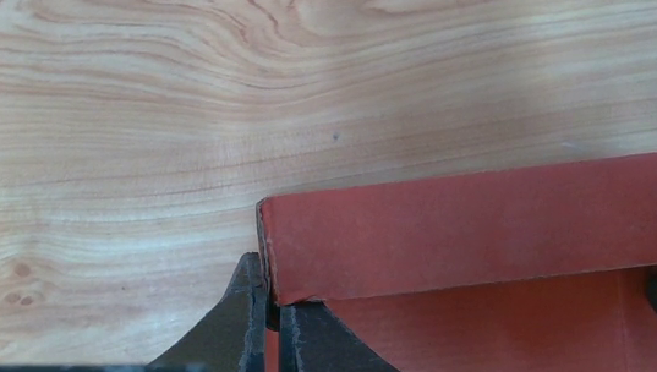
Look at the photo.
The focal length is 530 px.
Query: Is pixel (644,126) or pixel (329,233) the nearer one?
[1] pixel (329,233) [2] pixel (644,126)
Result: [1] pixel (329,233)
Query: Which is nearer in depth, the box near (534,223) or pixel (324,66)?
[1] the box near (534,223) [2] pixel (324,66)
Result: [1] the box near (534,223)
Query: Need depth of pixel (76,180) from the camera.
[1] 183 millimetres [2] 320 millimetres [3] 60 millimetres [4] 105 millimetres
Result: [1] 183 millimetres
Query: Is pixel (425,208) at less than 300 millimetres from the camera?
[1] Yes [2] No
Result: [1] Yes
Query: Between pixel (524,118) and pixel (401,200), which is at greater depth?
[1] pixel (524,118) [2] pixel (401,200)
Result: [1] pixel (524,118)
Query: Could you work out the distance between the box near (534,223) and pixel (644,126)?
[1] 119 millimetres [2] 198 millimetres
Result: [1] 119 millimetres
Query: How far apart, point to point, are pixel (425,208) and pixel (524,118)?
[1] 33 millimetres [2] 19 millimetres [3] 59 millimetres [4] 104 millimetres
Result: [4] 104 millimetres
